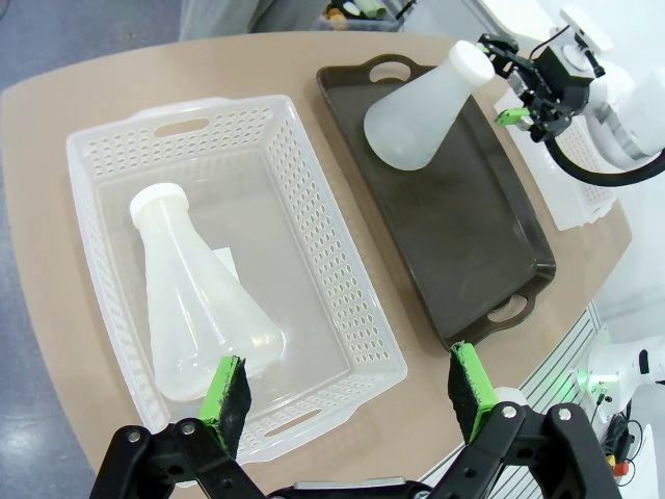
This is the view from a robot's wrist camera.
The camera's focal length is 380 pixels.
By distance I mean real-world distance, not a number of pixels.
- measured distance pixel x=152, y=206 to pixel x=20, y=359: 1082 mm
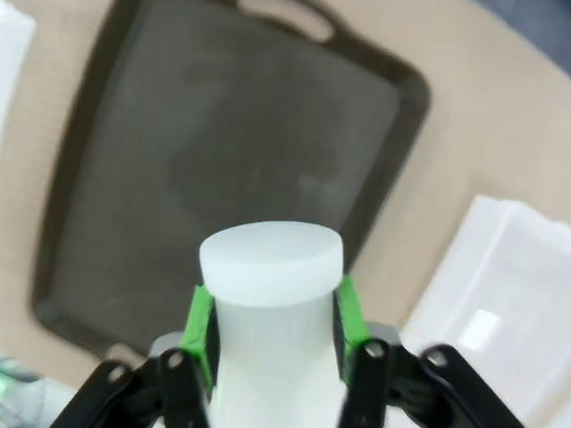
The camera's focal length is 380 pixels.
- measured distance pixel x=188, y=391 to pixel x=400, y=140: 281 mm
